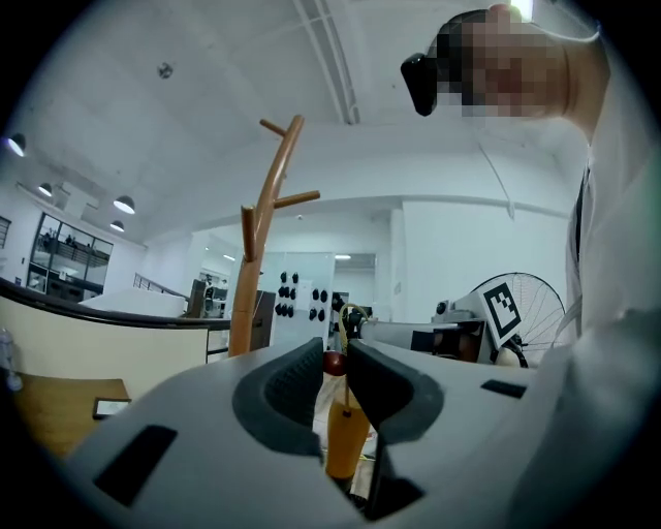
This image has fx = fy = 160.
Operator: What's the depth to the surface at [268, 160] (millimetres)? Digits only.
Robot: 1930
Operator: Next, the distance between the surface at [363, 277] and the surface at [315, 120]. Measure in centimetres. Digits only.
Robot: 374.7
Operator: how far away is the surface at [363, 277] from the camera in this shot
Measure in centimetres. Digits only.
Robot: 436.4
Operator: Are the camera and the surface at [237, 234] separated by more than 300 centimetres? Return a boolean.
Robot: True
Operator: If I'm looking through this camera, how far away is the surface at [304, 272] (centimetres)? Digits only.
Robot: 351.0
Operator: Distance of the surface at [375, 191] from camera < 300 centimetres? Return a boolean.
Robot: True
